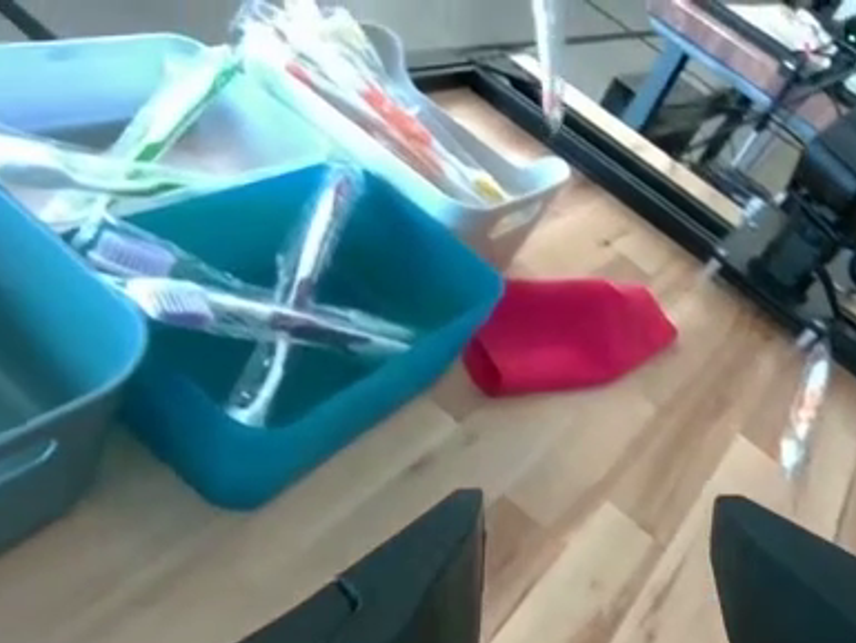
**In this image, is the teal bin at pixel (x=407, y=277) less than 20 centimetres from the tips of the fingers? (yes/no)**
no

